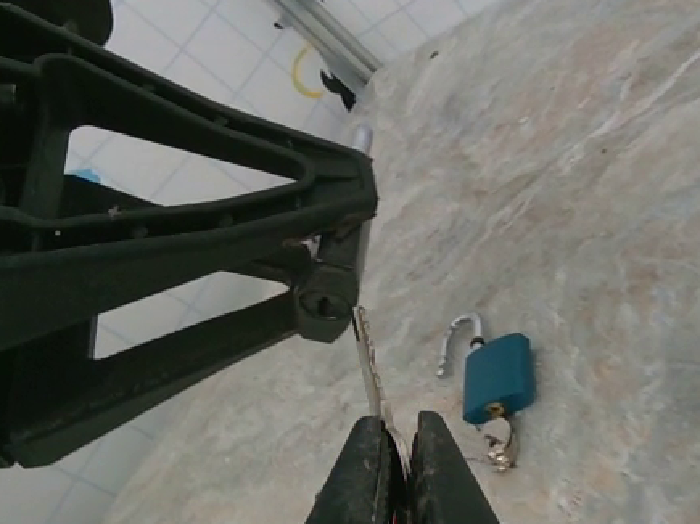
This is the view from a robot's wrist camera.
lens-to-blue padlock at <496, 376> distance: 29.7 centimeters.
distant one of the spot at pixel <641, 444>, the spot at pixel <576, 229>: The spot at pixel <576, 229>.
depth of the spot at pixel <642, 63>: 37.3 centimeters.
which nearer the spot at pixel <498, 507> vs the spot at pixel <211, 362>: The spot at pixel <211, 362>.
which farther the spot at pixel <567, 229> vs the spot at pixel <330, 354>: The spot at pixel <330, 354>.
